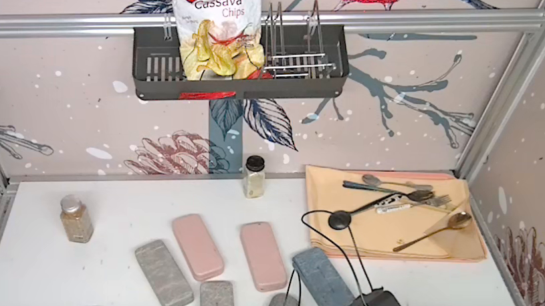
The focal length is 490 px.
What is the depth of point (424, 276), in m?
1.052
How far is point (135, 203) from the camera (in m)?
1.191
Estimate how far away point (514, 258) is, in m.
1.092
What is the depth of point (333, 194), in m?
1.191
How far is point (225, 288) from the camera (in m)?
0.987
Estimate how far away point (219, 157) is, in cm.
124.9
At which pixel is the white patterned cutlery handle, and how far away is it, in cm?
(393, 204), 116.4 cm
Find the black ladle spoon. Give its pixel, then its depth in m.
(340, 219), 1.134 m
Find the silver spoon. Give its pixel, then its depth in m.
(370, 178), 1.214 m
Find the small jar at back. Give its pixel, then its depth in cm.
(256, 181), 114.8 cm
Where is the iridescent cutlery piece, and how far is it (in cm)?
(346, 182), 121.6 cm
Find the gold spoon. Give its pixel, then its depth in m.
(461, 218), 1.115 m
